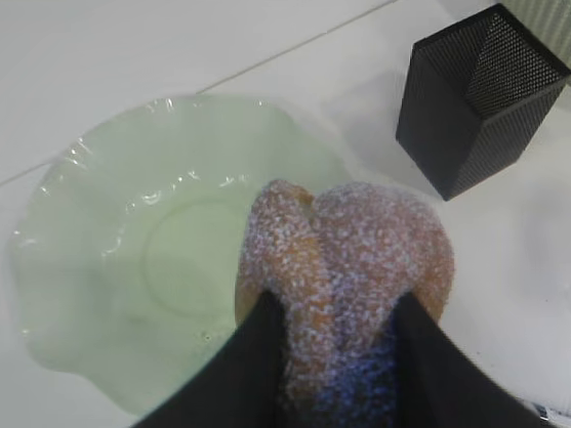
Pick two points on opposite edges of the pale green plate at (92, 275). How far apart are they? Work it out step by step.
Actual span: about 21.4 cm
Edges: (46, 366), (262, 100)
Span in the image = sqrt((262 - 46)^2 + (366 - 100)^2) = 343 px
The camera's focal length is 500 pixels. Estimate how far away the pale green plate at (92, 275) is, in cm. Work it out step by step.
Depth = focal length * actual span / span in the image = 500 * 21.4 / 343 = 31.2 cm
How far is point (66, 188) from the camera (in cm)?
34.0
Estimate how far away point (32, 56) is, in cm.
45.6
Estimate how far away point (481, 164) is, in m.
0.36
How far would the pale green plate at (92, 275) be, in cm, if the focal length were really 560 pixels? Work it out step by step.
Depth = focal length * actual span / span in the image = 560 * 21.4 / 343 = 34.9 cm
